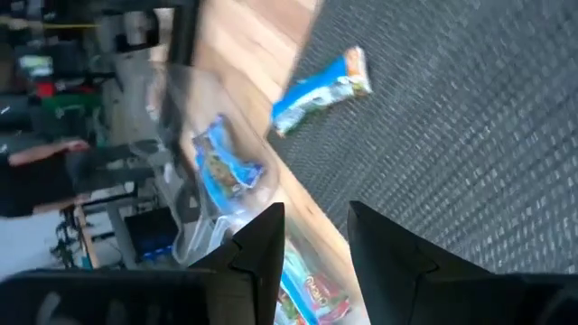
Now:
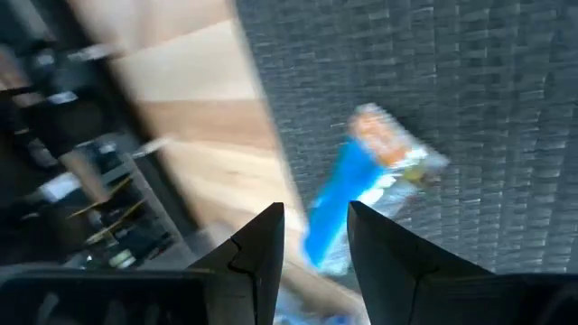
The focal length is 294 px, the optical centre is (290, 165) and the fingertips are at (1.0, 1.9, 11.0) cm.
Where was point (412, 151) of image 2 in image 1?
[361, 75]
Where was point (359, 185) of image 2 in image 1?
[333, 81]
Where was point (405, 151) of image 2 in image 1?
[360, 75]
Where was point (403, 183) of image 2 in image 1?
[350, 89]
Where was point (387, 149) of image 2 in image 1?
[354, 70]
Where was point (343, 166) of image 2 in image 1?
[330, 68]
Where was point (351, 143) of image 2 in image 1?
[340, 60]
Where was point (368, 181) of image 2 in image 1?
[337, 78]
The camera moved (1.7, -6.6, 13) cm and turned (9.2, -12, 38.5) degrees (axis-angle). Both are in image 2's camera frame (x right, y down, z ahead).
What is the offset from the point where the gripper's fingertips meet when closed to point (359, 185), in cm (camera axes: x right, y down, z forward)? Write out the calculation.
In image 1: (333, 81)
Lens distortion: small
With the camera's turn undone = (333, 81) rotated by (-9.2, 12, -38.5) degrees = (344, 97)
Disparity in y = 97 − 185 = -88 px
Pixels from centre = 97 − 165 = -68 px
Depth = (focal length × move down − pixels from centre × move ahead) / disparity = (294 × (-6.6) − (-68) × 13) / (-88) = (-1940.4 − (-884)) / (-88) = -1056.4 / (-88) = 12.0 cm
Right of the camera = (x − centre x) × depth / focal length = (359 − 290) × 12.0 / 294 = 2.8 cm
Down from the camera = (y − centre y) × depth / focal length = (185 − 165) × 12.0 / 294 = 0.8 cm
Offset = (right, down, depth) − fingertips = (2.8, 0.8, 12.0) − (1.0, 1.9, 11.0) = (1.8, -1.1, 1.0) cm
Would closing now pinch that exact spot? maybe
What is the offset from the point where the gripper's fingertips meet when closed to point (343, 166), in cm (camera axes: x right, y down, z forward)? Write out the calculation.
In image 1: (330, 68)
Lens distortion: small
With the camera's turn undone = (330, 68) rotated by (-9.2, 12, -38.5) degrees = (333, 90)
Disparity in y = 90 − 166 = -76 px
Pixels from centre = 90 − 165 = -75 px
Depth = (focal length × move down − pixels from centre × move ahead) / disparity = (294 × (-6.6) − (-75) × 13) / (-76) = (-1940.4 − (-975)) / (-76) = -965.4 / (-76) = 12.7 cm
Right of the camera = (x − centre x) × depth / focal length = (343 − 290) × 12.7 / 294 = 2.3 cm
Down from the camera = (y − centre y) × depth / focal length = (166 − 165) × 12.7 / 294 = 0.0 cm
Offset = (right, down, depth) − fingertips = (2.3, 0.0, 12.7) − (1.0, 1.9, 11.0) = (1.3, -1.9, 1.7) cm
Would closing now pinch that exact spot? no
